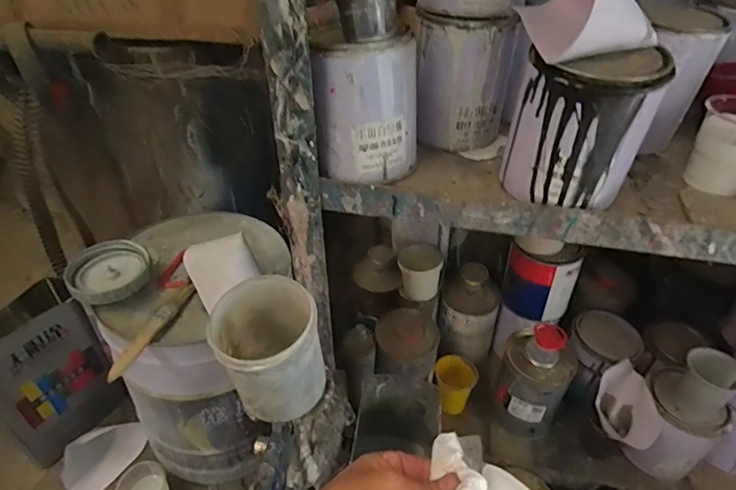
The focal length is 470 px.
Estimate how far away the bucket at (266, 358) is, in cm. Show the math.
Edges: (270, 274), (270, 423)
Actual size ~ 14.1 cm
Size in the image = 423 - 274 = 149 px
Depth = focal length * actual size / size in the image = 470 * 14.1 / 149 = 44.5 cm
